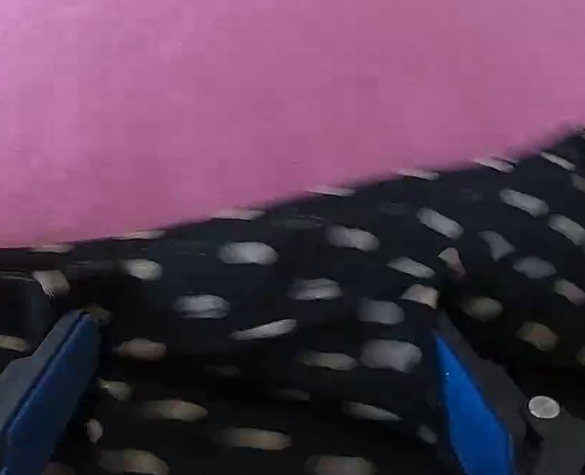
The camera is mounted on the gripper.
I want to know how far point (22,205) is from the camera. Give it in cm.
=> Point (22,205) has a depth from the camera of 14.0 cm.
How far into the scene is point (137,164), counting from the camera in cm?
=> Point (137,164) has a depth from the camera of 15.5 cm.
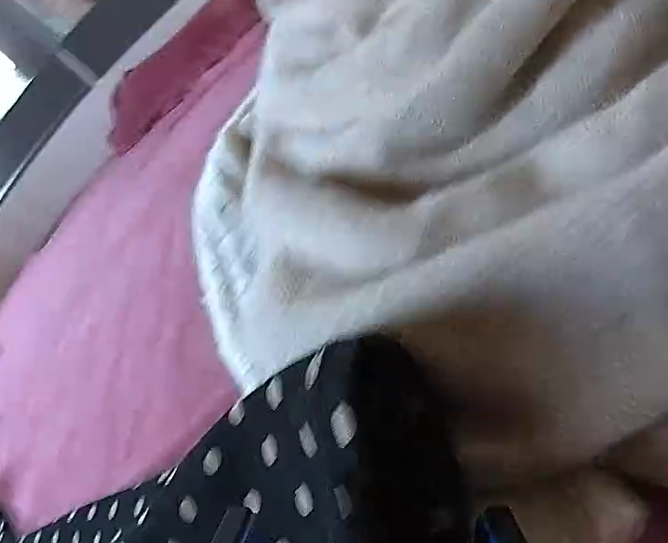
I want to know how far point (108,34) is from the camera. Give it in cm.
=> Point (108,34) has a depth from the camera of 158.1 cm.
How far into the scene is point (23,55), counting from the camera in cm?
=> Point (23,55) has a depth from the camera of 157.8 cm.
